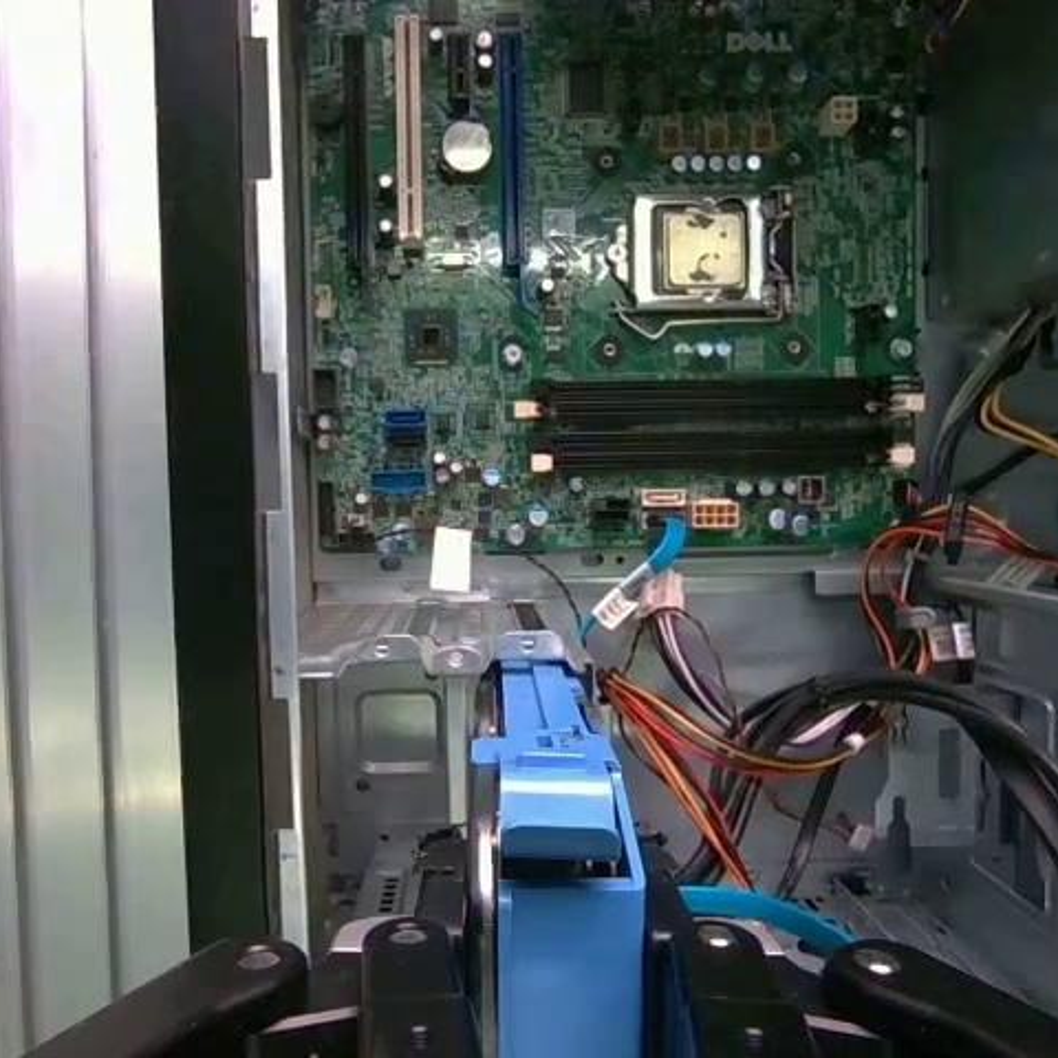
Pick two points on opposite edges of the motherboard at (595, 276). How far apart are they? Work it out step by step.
True size ≈ 24.5 cm
Endpoints: (309, 276), (918, 276)
Size in the image = 918 - 309 = 609 px
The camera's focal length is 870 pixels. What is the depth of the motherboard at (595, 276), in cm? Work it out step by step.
Depth = focal length × true size / size in the image = 870 × 24.5 / 609 = 35.0 cm
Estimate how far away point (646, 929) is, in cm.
12.2
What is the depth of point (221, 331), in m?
0.195
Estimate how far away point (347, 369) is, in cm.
34.9
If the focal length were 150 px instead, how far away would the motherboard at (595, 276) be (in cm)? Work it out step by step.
Depth = focal length × true size / size in the image = 150 × 24.5 / 609 = 6.0 cm
